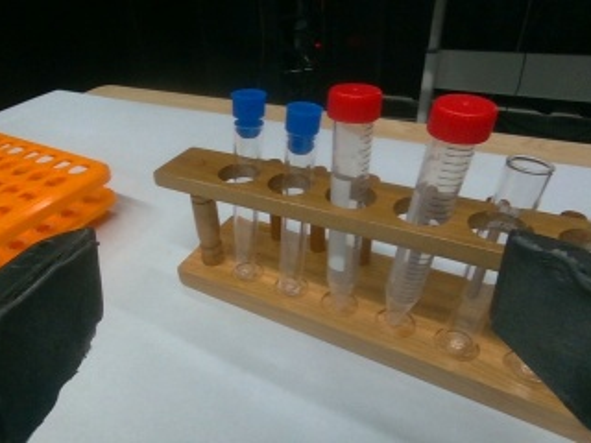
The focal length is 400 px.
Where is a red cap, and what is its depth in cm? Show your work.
Location: (353, 106)
Endpoints: (327, 103), (381, 103)
Size in pixels = 381 − 327 = 54 px
Physical size ≈ 2.0 cm
Distance from the camera = focal length × physical size / size in pixels = 400 × 2.0 / 54 = 14.8 cm
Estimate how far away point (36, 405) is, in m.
0.064
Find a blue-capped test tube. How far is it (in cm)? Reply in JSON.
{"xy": [301, 122], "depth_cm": 17.2}
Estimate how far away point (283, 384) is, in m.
0.201
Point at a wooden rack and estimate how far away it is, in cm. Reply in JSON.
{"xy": [196, 174], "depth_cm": 21.1}
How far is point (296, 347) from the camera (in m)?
0.218
